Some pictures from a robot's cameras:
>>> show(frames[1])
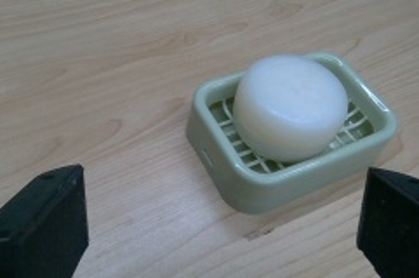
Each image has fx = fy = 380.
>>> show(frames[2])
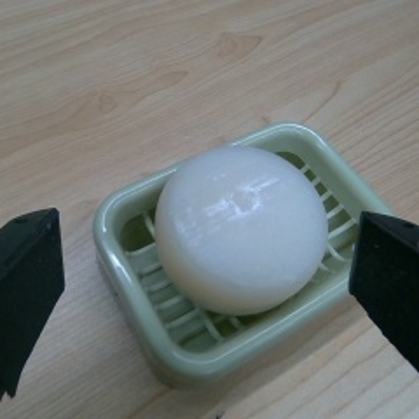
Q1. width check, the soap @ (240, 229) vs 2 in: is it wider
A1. Yes.

